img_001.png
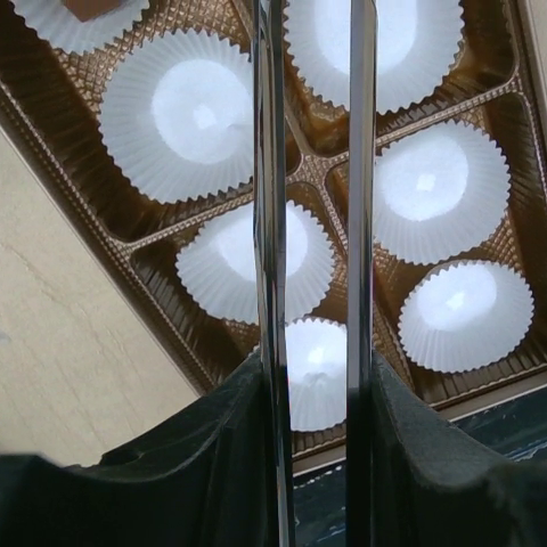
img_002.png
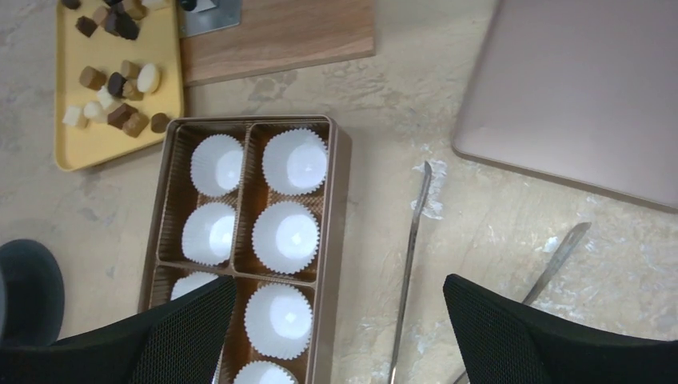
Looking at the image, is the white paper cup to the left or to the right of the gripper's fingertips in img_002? left
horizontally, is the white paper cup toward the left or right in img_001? left
